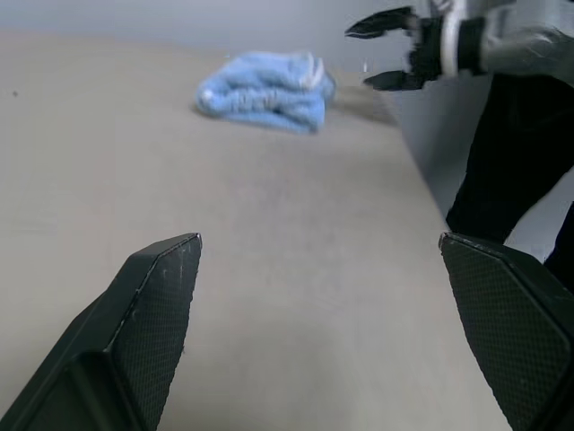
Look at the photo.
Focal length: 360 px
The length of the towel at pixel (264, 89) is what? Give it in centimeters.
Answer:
14.6cm.
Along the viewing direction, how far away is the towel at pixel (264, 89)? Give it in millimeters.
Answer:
406mm.
